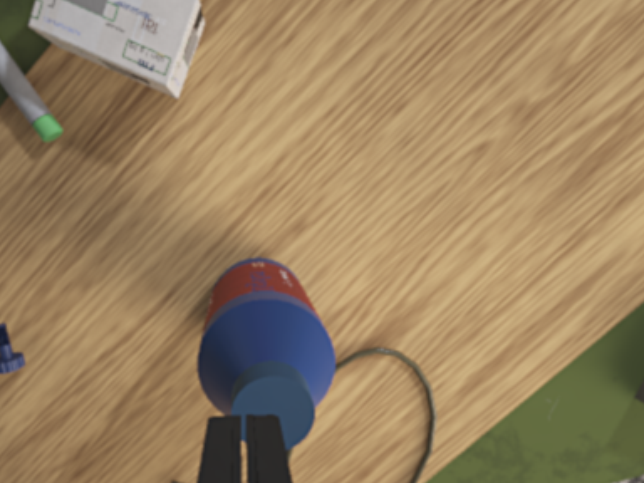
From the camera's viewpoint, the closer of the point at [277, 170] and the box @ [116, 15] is the box @ [116, 15].
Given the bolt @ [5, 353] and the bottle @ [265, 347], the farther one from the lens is the bolt.
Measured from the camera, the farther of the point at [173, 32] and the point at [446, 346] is the point at [446, 346].
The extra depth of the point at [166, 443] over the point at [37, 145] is 4.3 centimetres.
